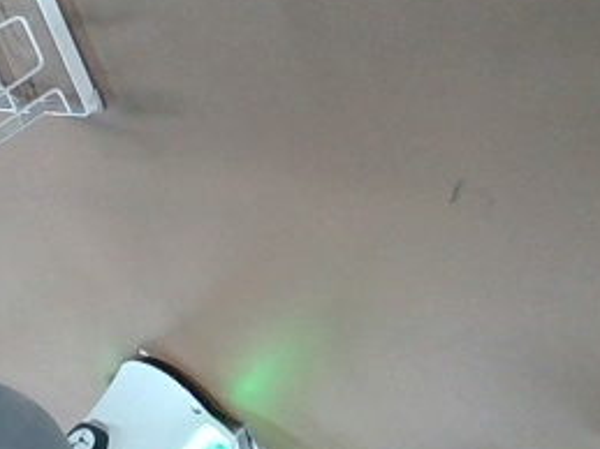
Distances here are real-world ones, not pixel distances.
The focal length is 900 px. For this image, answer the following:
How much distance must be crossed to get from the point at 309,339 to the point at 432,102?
26.9 cm

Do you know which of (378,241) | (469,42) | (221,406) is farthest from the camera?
(221,406)

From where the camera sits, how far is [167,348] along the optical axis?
0.885m

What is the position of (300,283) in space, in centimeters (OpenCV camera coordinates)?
(-0.2, 4.5, 68.8)

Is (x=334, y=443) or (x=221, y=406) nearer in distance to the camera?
(x=334, y=443)

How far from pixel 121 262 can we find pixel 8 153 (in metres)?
0.156

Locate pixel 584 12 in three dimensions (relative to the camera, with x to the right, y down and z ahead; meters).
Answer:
(0.128, -0.097, 0.437)

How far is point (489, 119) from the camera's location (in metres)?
0.502

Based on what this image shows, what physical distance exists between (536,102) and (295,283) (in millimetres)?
265

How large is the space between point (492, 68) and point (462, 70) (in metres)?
0.017

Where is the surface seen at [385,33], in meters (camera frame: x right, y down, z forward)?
(0.045, -0.104, 0.506)

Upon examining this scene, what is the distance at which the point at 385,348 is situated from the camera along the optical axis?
67.2cm

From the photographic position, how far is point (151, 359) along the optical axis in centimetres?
92.5

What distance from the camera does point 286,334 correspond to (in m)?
0.740

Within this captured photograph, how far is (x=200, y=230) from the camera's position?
0.725 metres

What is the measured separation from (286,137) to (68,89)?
21.3 cm

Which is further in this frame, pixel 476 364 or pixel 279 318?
pixel 279 318

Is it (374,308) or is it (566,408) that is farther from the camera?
(374,308)

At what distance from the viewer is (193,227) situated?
0.730 meters

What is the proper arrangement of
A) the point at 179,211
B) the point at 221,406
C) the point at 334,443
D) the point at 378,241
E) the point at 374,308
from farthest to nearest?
the point at 221,406
the point at 334,443
the point at 179,211
the point at 374,308
the point at 378,241

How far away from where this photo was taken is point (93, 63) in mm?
676

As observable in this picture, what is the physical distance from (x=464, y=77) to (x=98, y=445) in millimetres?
626

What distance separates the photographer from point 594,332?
0.546m
